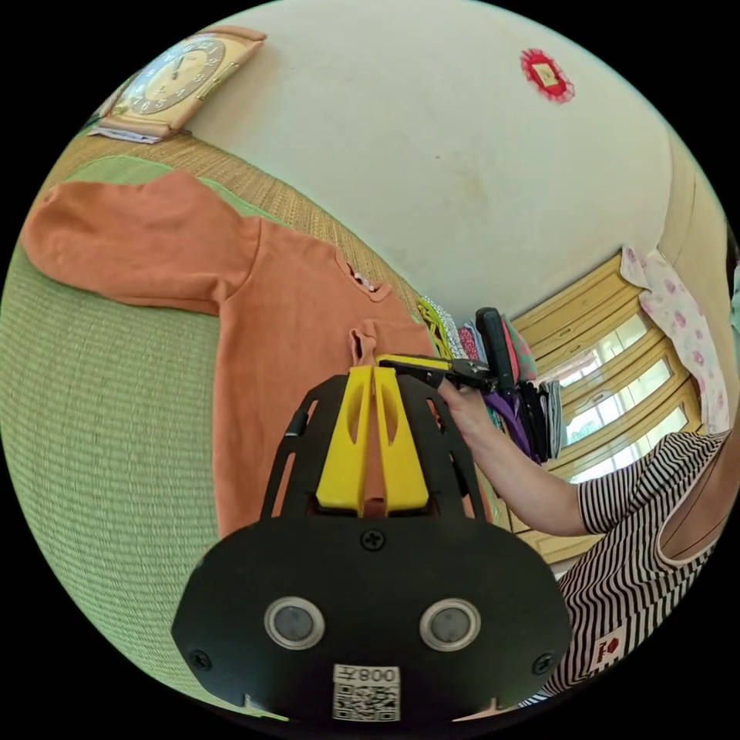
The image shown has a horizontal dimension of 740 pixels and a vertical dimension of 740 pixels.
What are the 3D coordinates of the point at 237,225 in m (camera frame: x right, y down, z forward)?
(-0.221, -0.246, 0.261)

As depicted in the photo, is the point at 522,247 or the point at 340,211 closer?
the point at 340,211

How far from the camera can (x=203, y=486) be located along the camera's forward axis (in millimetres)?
140

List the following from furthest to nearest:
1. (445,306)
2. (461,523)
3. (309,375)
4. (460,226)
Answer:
1. (445,306)
2. (460,226)
3. (309,375)
4. (461,523)

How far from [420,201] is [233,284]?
0.80 m

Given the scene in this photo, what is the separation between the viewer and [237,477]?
16.0 cm

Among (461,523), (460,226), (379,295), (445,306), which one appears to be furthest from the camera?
(445,306)

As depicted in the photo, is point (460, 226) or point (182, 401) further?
point (460, 226)

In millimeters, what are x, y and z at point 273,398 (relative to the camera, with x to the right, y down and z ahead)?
(-114, 25, 234)

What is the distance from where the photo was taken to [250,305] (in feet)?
0.80

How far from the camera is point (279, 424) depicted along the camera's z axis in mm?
226

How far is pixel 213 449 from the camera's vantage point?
153 mm

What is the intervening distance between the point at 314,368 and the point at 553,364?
1.78 m

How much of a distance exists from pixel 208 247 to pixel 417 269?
0.96 m

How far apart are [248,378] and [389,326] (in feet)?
1.39

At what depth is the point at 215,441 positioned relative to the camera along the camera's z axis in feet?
0.51

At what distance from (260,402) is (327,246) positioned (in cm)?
41.5

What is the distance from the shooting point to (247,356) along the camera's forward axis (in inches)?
8.75

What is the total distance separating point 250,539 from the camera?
4.4cm

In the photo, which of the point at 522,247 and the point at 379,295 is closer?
the point at 379,295

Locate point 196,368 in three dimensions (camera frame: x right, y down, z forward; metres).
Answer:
(-0.181, -0.008, 0.179)

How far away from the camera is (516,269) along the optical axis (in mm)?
1095

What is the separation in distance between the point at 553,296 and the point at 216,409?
216.8 cm
